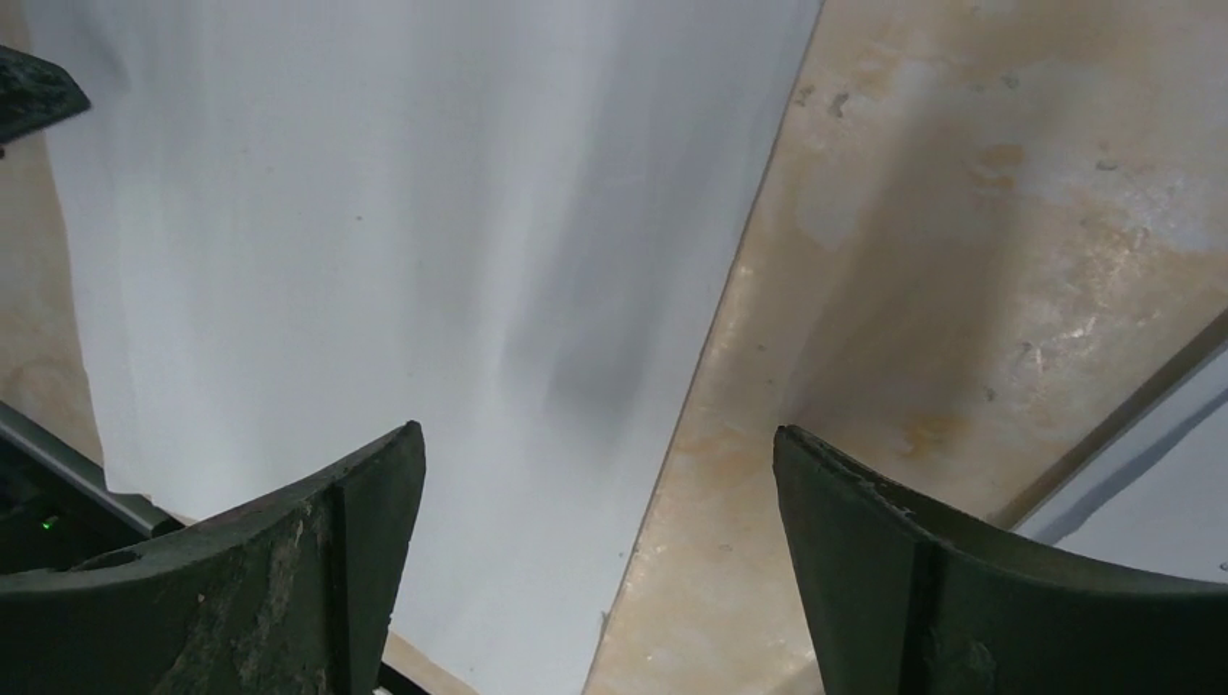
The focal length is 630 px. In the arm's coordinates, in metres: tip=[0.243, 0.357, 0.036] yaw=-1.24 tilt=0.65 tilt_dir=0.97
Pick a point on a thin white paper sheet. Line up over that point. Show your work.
Thin white paper sheet: pixel (407, 196)
Spot straight below the gripper: (627, 407)
Offset right in the image ≈ -0.064 m
Offset up in the image ≈ 0.051 m
Image right, in the arm's axes = (cos(yaw), sin(yaw)) = (cos(-1.24), sin(-1.24)) = (0.325, -0.946)
Image up, in the arm's axes = (-sin(yaw), cos(yaw)) = (0.946, 0.325)
Move = offset right × image right + offset up × image up = -0.064 × (0.325, -0.946) + 0.051 × (0.946, 0.325) = (0.027, 0.077) m
Target = tip + move = (0.243, 0.357) + (0.027, 0.077) = (0.270, 0.434) m
Distance to move = √(0.027² + 0.077²) = 0.082 m
Lined up before the move (within 0.02 m)? 0.082 ≥ 0.02, so no
